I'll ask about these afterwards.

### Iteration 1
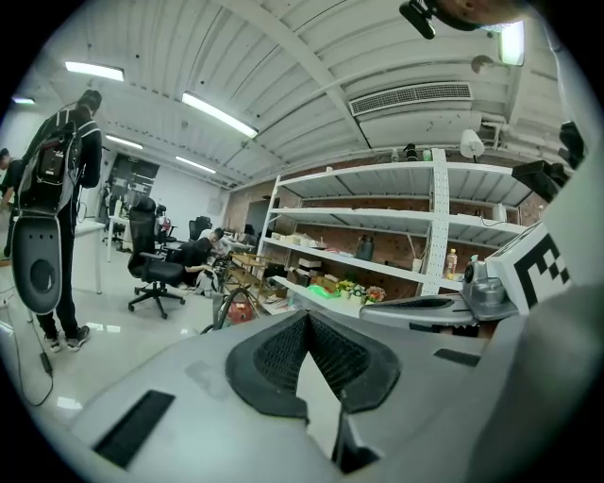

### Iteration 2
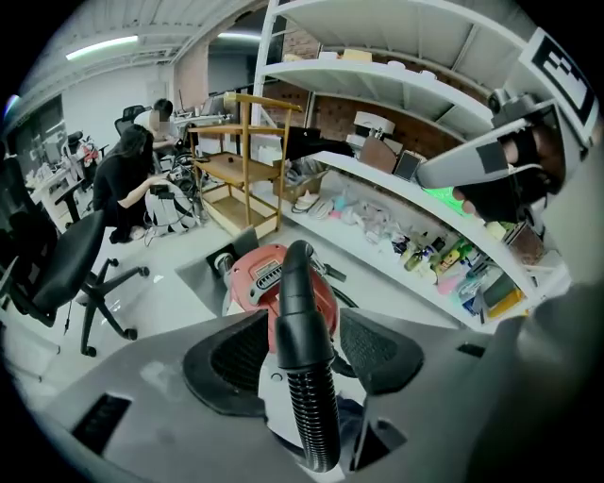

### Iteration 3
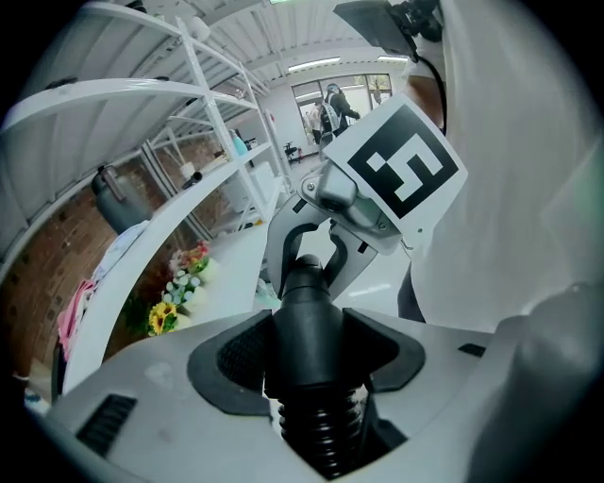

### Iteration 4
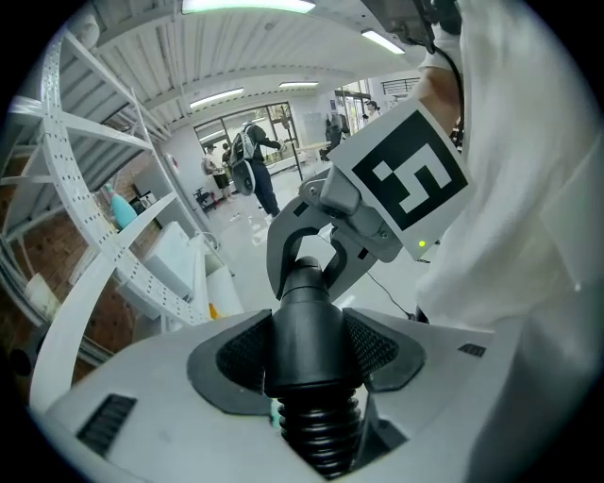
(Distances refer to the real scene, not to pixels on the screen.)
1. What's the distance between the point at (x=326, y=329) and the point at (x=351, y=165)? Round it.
~11cm
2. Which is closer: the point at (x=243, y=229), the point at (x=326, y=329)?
the point at (x=326, y=329)
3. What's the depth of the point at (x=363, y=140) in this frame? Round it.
~8cm
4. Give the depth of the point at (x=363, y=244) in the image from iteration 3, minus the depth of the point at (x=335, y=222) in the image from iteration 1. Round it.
-172cm
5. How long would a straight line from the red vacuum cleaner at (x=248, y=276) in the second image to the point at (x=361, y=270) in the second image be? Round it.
~79cm
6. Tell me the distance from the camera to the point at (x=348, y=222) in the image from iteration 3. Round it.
~11cm
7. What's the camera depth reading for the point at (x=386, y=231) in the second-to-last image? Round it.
~11cm
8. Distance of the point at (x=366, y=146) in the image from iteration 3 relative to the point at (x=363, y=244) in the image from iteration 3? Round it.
~8cm
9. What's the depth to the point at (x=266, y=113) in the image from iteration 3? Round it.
~176cm
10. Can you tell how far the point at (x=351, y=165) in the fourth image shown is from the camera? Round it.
~9cm
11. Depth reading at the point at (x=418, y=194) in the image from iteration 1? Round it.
~126cm
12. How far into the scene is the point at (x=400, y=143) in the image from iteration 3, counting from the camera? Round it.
~7cm
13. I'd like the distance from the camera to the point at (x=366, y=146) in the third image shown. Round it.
~8cm
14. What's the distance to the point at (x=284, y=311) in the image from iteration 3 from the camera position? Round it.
~10cm
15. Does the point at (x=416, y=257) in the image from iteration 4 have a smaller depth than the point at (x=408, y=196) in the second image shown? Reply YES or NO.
YES
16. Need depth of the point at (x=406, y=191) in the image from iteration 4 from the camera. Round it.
~8cm
